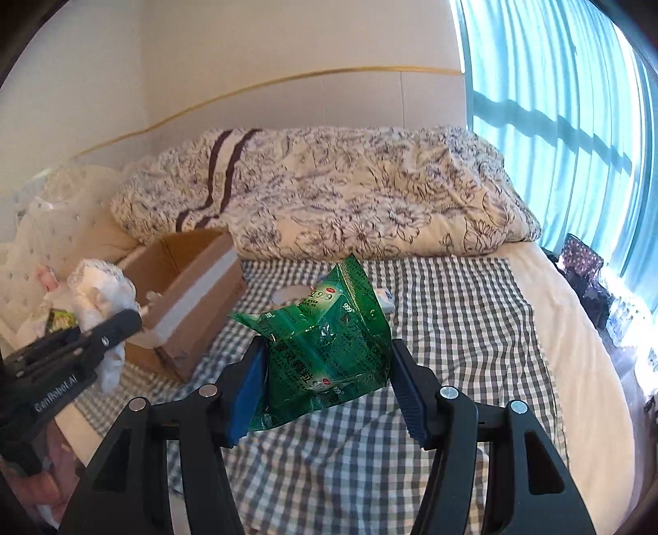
the surface at [183, 391] depth from viewpoint (centimeters)	32.7
lens-to-surface at [466, 100] distance (centimeters)	90.6
estimated depth of the surface at [196, 380] (centimeters)	34.6
distance between the surface at [196, 380] and the surface at [183, 391] (centimeters)	3.0
the surface at [443, 138] depth value (centimeters)	63.9
the surface at [524, 340]/the surface at [275, 201] farther from lens	surface at [275, 201]
depth to the surface at [134, 128] (centimeters)	116.9
true distance the surface at [466, 100] to the surface at [443, 138] (centimeters)	63.0
